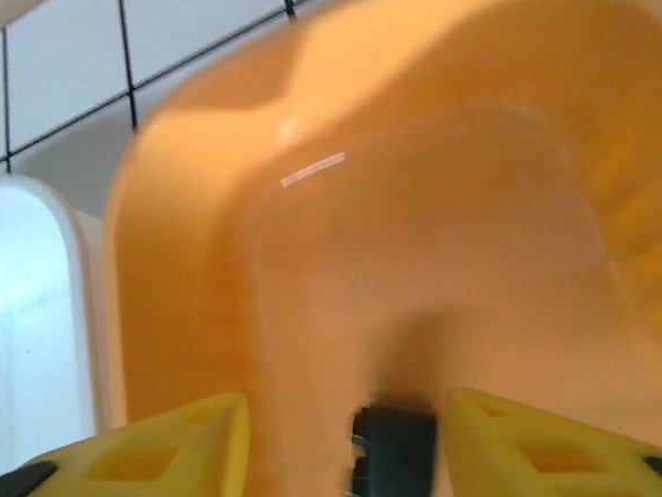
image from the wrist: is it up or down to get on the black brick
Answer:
Down.
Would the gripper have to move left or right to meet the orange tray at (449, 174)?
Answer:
Right.
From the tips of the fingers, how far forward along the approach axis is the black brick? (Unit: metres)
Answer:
0.024 m.
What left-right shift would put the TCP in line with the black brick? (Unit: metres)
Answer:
Right by 0.016 m.
